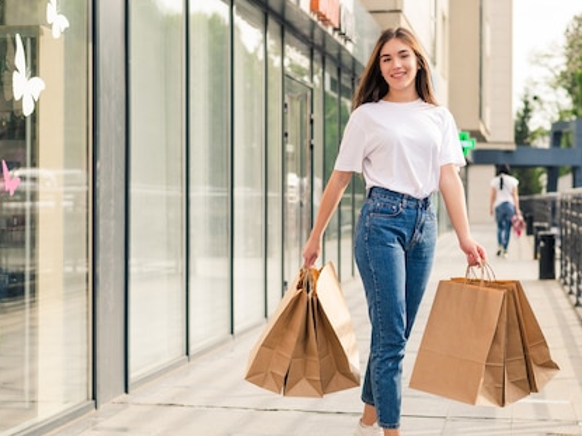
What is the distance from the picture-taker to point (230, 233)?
9.60 m

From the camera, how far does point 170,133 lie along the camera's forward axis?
799 cm

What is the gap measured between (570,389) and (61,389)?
3234 mm

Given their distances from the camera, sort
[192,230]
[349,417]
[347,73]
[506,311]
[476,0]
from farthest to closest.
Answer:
1. [476,0]
2. [347,73]
3. [192,230]
4. [349,417]
5. [506,311]

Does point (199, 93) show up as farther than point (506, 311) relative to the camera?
Yes

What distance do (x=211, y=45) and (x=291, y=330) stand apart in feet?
14.3

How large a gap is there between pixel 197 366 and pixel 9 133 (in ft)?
10.9

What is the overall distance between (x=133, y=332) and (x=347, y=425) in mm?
1655

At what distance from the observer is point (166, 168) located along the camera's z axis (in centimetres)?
791

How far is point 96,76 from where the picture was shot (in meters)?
6.50

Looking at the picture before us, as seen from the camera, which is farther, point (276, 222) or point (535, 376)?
point (276, 222)

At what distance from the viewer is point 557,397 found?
712 centimetres

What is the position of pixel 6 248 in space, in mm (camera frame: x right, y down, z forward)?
(-1312, 142, 5389)

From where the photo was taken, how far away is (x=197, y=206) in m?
8.63

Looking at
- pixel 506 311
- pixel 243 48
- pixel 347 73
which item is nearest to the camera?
pixel 506 311

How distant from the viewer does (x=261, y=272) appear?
35.5 ft

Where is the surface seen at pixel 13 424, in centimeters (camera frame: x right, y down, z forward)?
(-132, 98, 556)

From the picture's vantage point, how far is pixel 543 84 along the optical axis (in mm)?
68415

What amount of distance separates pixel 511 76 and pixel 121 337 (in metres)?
53.5

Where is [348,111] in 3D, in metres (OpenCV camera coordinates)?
(0.84, -1.56, 17.07)

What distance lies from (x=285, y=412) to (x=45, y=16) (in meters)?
2.54

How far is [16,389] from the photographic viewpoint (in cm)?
559

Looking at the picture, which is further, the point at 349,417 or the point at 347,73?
the point at 347,73
